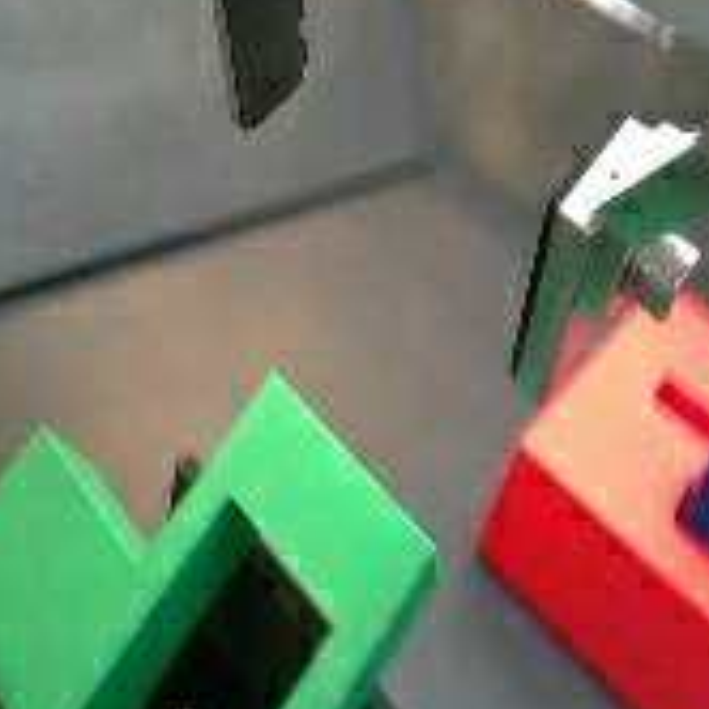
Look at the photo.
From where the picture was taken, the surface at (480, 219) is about 57.1 cm away.
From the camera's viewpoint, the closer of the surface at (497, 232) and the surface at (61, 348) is the surface at (61, 348).
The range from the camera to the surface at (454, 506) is 33.1 cm.
